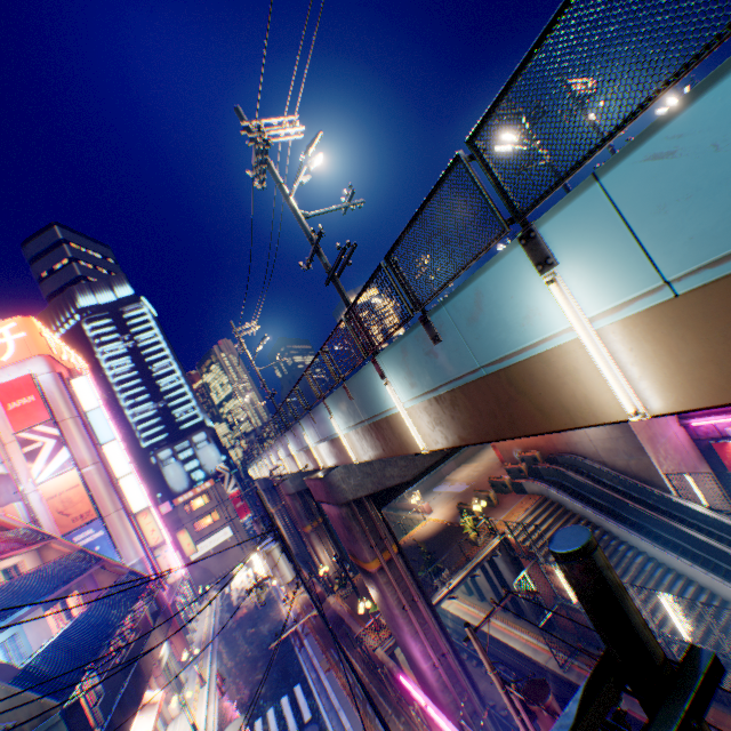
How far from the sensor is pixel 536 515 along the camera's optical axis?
22625mm

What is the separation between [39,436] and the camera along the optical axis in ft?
98.0

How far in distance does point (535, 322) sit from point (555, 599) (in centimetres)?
2205

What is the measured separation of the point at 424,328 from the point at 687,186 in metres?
4.04

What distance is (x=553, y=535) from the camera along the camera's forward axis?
176cm

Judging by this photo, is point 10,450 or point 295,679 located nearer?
point 295,679

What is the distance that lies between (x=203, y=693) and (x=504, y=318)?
30.9 meters

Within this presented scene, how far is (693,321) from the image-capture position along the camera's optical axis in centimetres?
341

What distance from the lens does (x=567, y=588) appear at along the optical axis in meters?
18.9

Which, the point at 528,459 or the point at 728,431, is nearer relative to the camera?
the point at 728,431

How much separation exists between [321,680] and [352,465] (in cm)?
1232

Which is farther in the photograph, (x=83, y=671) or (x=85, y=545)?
(x=85, y=545)

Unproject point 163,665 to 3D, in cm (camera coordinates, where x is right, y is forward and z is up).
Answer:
(-1307, 2370, -1944)

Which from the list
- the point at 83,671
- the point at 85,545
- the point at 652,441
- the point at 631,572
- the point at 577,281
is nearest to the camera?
the point at 577,281

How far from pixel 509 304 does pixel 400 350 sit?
3.04 m

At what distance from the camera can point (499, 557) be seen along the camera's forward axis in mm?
22688

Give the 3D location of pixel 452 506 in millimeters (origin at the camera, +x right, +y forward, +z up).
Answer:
(7161, 29953, -11560)

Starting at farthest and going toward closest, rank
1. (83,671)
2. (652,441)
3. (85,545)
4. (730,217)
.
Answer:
(85,545) → (652,441) → (83,671) → (730,217)

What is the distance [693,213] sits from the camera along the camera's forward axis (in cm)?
307

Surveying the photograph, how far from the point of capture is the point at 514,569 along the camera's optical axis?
72.6 ft

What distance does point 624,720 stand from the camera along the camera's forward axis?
7.76ft

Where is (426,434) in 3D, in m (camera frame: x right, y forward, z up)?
(1.39, 8.34, -1.58)

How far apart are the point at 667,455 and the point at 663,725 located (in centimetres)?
2735
